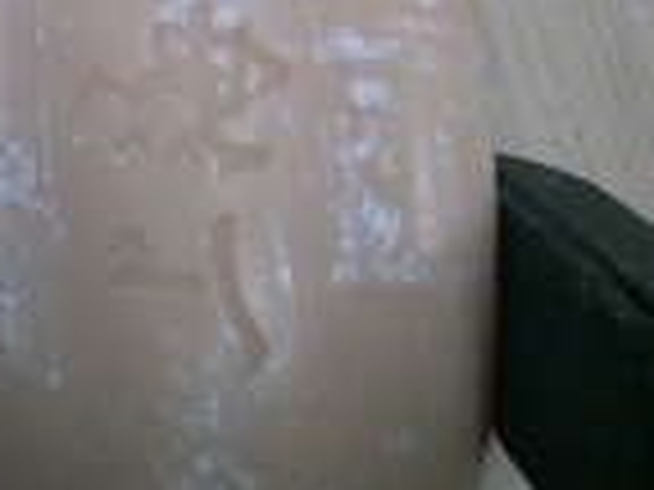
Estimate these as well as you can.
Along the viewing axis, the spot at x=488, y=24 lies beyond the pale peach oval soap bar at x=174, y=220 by 45 millimeters.
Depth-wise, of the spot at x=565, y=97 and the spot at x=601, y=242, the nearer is the spot at x=601, y=242.
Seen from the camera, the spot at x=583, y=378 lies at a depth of 82 millimeters.
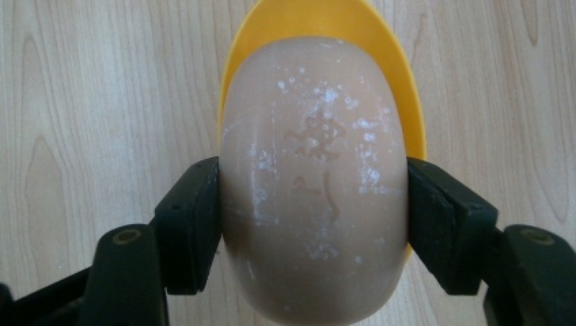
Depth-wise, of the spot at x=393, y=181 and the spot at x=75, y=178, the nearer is the spot at x=393, y=181.
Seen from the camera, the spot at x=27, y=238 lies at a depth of 167 millimeters.
